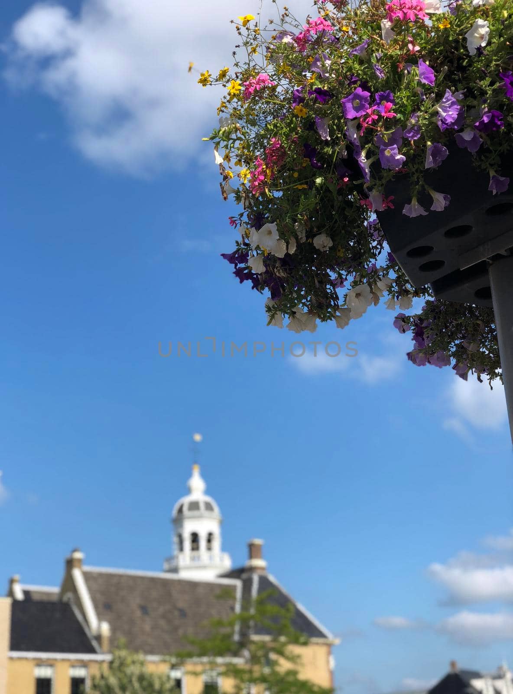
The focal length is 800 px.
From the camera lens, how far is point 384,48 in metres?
1.89

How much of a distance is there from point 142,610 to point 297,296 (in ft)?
131

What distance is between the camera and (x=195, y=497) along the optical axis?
5862cm

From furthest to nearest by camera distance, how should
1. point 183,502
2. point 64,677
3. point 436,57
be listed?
point 183,502, point 64,677, point 436,57

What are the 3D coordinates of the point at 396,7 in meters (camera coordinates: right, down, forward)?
(0.33, -0.80, 1.89)

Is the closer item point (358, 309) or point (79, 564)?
point (358, 309)

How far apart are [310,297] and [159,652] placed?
38267 millimetres

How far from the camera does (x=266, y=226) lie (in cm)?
212

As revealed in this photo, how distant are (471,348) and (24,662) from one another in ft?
119

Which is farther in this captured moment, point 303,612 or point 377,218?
point 303,612

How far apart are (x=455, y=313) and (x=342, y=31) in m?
0.93

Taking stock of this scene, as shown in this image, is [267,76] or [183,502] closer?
[267,76]

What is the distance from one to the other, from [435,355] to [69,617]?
3860 cm

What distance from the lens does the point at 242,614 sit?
28.9 metres

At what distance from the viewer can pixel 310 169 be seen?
2039 mm

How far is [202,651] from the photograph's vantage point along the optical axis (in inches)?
1146

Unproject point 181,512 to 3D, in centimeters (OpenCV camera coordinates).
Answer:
(-534, 1179, 5731)

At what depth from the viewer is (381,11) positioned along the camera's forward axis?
196 cm

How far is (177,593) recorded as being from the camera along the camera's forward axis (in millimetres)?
41406

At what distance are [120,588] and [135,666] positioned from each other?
23.2 feet

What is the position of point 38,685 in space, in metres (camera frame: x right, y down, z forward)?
(-9.36, 14.52, 34.41)

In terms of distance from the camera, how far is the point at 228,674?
95.6 feet

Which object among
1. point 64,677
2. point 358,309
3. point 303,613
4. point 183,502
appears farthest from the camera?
point 183,502
